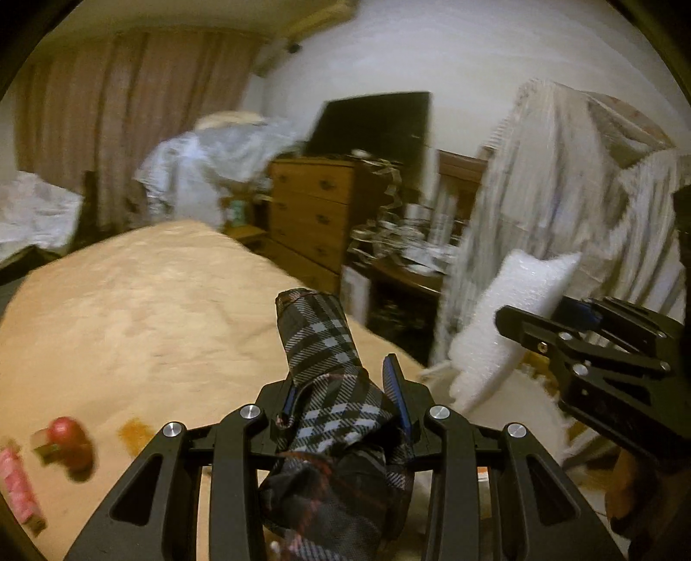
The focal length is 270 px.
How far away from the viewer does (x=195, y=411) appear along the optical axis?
301mm

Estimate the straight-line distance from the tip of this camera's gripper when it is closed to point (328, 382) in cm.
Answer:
4.2

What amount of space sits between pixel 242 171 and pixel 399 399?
2066 millimetres

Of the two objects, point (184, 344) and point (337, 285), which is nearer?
point (184, 344)

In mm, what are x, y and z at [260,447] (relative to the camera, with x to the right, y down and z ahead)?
(-26, 46, 67)

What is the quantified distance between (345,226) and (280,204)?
0.640 metres

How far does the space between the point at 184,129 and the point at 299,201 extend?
1625 mm

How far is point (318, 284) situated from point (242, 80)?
238.3 cm

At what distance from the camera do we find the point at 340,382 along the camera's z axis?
8.8cm

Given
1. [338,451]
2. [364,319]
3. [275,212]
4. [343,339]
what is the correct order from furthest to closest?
[275,212] → [364,319] → [343,339] → [338,451]

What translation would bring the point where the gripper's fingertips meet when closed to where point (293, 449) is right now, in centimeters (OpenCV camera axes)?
(-1.6, 1.2, -6.2)

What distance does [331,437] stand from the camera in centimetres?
7.1

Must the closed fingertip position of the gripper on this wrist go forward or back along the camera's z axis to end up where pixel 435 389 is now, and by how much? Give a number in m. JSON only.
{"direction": "forward", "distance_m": 0.242}

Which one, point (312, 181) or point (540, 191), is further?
point (312, 181)

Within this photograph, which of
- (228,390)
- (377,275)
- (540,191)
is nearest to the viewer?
(228,390)

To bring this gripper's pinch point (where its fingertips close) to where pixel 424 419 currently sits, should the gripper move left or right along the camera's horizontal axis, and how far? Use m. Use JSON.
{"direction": "right", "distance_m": 0.026}

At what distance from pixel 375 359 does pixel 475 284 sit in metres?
0.522

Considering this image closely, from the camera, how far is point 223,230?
72.25 inches

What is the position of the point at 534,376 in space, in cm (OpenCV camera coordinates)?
(39.8, 17.7, 44.2)

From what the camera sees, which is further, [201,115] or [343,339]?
[201,115]

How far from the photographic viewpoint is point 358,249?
1219 mm

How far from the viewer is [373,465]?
2.59 inches

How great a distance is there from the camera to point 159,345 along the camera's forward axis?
0.405m

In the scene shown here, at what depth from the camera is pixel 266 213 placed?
1.838 m

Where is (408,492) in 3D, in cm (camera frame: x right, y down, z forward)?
(1.9, 6.2, 6.5)

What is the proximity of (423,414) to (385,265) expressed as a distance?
1.006 meters

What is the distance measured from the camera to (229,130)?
5.665ft
